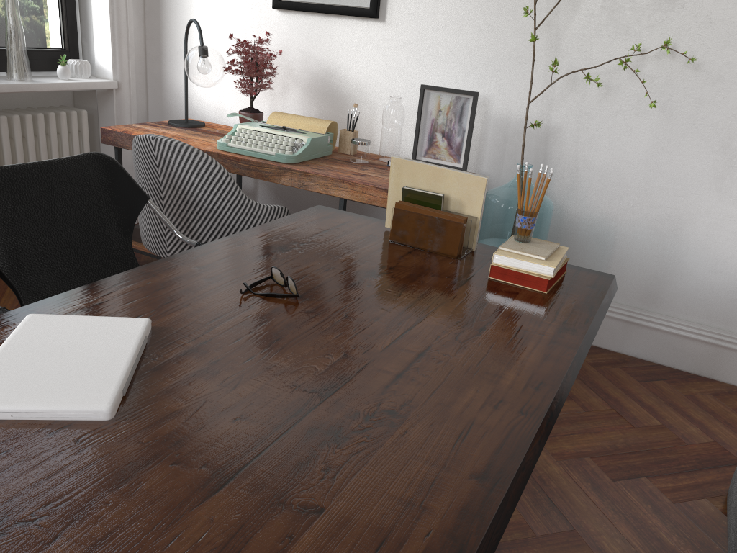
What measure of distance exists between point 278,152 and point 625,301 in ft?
5.83

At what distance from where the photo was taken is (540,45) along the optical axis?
289 cm

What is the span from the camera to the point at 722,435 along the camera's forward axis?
2496 mm

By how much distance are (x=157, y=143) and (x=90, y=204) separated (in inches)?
16.2

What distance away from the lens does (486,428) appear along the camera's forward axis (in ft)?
3.40

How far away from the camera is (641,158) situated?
2837 mm

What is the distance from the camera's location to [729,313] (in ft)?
9.37

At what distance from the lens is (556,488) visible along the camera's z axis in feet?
6.89

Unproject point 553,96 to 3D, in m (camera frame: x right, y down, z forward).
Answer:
(0.85, -0.89, 2.93)

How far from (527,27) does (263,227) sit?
1744 mm

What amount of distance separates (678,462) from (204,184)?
2.02 metres

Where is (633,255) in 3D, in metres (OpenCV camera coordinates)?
(1.24, -0.16, 2.97)

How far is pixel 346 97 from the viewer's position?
3416 mm

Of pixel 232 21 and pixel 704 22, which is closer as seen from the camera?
pixel 704 22

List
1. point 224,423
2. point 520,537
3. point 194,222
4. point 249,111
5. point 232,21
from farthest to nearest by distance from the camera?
point 232,21, point 249,111, point 194,222, point 520,537, point 224,423

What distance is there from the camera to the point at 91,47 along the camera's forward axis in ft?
12.6

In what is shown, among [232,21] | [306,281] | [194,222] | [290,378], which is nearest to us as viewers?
[290,378]

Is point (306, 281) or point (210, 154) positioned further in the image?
point (210, 154)

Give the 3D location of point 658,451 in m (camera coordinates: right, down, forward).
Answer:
(1.07, 0.59, 2.36)

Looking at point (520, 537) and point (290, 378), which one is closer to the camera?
point (290, 378)

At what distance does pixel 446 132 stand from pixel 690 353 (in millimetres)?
1537

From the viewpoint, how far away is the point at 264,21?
351 centimetres

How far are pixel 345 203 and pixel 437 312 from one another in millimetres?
1415
